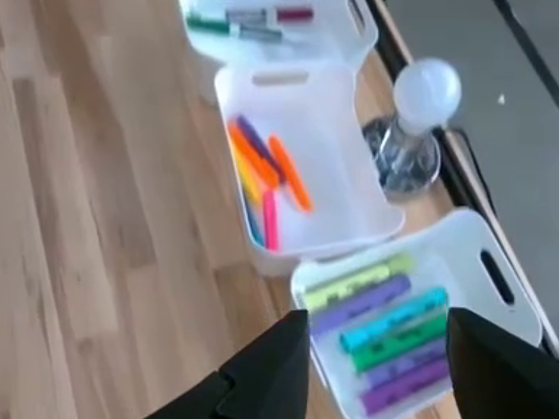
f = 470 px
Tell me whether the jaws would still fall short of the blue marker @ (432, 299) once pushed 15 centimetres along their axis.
Yes.
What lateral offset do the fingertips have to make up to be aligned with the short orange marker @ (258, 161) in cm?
left 9.4
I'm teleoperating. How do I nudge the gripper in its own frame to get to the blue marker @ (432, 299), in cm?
right 7.9, down 15.1, forward 31.2
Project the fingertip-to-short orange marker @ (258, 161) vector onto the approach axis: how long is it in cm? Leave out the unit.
38.7
